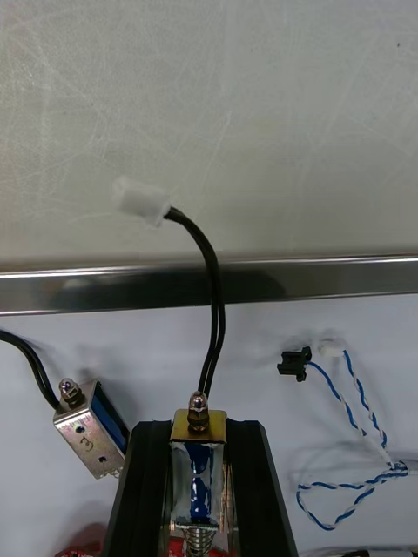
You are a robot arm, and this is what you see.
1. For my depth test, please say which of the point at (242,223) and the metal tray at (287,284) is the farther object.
the point at (242,223)
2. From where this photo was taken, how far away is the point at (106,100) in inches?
3.9 inches
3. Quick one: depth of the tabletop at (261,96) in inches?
4.1 inches
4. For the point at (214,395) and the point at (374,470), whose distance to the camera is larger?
the point at (374,470)
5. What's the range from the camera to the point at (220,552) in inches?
5.6 inches
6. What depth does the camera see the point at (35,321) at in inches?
4.5 inches
